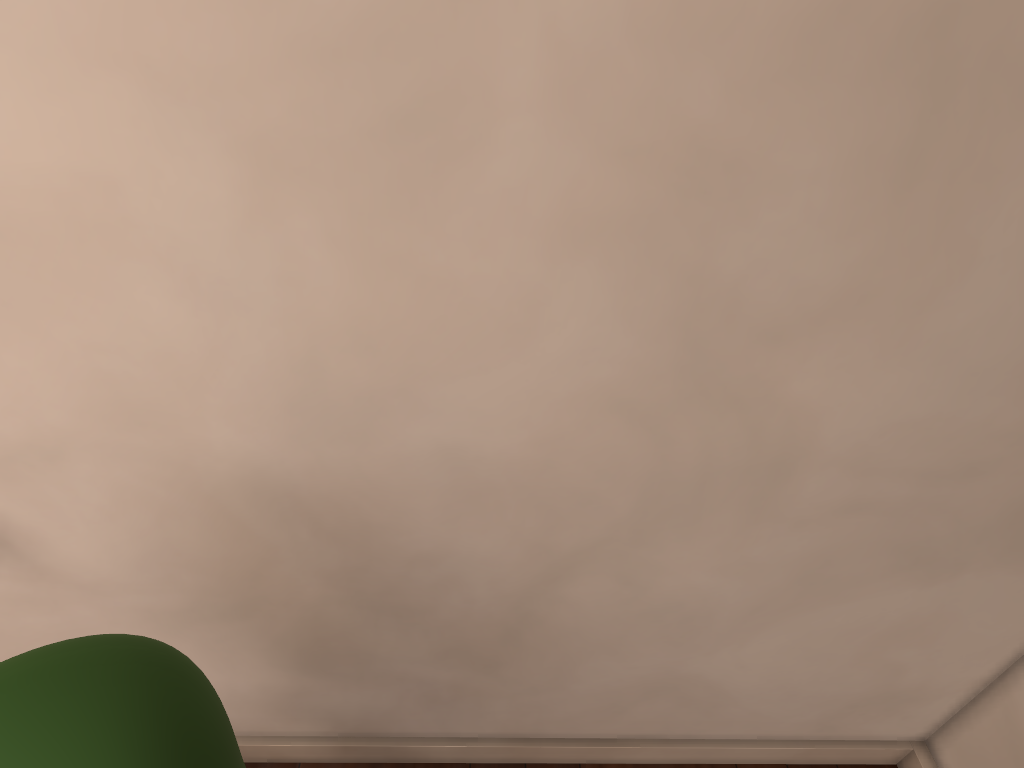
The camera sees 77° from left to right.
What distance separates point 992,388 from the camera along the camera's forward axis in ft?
2.86

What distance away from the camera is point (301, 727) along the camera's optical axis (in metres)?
1.41

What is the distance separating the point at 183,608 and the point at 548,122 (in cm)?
100.5

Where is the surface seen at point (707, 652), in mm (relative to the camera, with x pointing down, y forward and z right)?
(532, 1278, 387)

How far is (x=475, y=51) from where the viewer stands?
591mm

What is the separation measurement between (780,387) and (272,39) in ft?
2.33

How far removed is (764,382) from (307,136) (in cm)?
62.4

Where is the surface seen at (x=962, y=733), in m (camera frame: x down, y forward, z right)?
(0.799, 1.475, 1.030)

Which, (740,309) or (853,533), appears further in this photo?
(853,533)

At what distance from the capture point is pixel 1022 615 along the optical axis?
1.24 m

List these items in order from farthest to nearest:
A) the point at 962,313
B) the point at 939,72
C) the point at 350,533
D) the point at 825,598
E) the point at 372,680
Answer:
1. the point at 372,680
2. the point at 825,598
3. the point at 350,533
4. the point at 962,313
5. the point at 939,72

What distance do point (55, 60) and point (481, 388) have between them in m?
0.54

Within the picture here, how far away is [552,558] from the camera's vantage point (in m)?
1.07

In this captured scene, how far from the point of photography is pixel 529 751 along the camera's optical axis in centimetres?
148.5

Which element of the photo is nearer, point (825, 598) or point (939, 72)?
point (939, 72)

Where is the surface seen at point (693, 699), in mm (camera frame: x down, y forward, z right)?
(685, 1400, 394)

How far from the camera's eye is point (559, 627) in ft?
3.94

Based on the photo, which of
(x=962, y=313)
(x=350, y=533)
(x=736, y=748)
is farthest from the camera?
(x=736, y=748)

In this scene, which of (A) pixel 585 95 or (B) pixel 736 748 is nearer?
(A) pixel 585 95

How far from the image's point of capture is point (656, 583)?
1.12 m

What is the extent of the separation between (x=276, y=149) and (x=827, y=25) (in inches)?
20.94

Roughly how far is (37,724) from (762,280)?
0.76 metres

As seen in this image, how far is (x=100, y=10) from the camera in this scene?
55.9 centimetres
